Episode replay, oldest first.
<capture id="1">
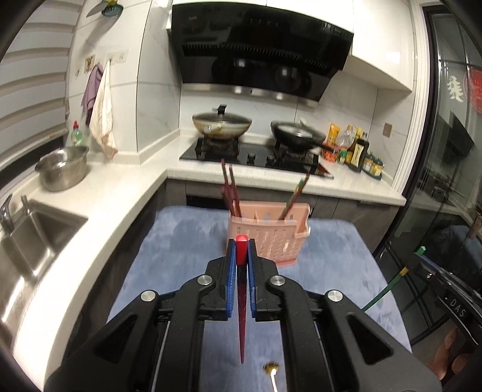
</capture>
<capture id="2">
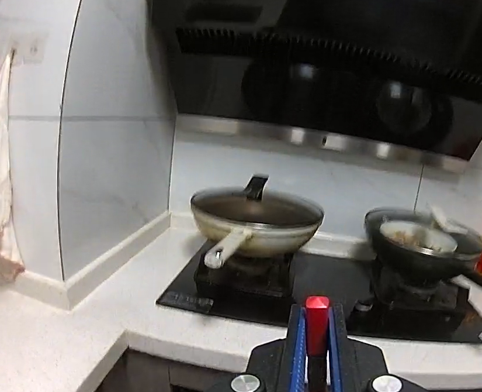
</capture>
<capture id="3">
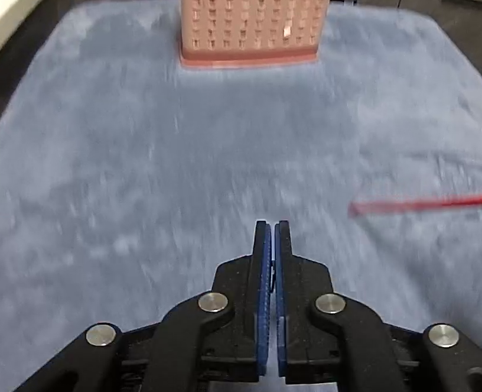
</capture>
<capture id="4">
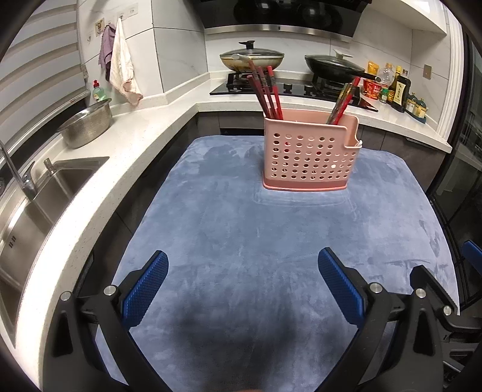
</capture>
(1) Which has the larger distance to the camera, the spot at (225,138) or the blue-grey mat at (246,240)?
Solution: the spot at (225,138)
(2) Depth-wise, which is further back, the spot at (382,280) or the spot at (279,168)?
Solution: the spot at (279,168)
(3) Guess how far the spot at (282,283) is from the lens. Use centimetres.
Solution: approximately 23.8cm
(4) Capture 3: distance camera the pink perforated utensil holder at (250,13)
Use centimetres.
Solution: approximately 38.3cm
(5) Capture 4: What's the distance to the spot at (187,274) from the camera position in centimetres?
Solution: approximately 25.3cm
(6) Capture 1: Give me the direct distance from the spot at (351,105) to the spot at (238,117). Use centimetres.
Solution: approximately 88.4cm
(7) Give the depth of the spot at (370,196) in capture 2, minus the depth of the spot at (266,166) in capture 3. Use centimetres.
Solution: 71.7cm
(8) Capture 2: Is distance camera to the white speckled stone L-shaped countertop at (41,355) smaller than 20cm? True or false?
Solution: false
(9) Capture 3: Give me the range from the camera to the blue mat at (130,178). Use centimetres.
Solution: approximately 33.3cm
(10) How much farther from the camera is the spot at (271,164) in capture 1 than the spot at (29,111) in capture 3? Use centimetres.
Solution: 50.1cm
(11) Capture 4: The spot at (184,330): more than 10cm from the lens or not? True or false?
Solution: true
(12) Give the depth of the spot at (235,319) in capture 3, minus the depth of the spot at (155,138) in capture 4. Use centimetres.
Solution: -35.4cm
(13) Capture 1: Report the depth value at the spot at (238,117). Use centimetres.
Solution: approximately 93.4cm
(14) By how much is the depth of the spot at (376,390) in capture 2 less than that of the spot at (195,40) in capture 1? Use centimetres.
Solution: 58.7cm
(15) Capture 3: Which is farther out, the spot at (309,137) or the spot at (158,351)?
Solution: the spot at (309,137)
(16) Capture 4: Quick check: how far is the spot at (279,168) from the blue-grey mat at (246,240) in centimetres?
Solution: approximately 14.3cm
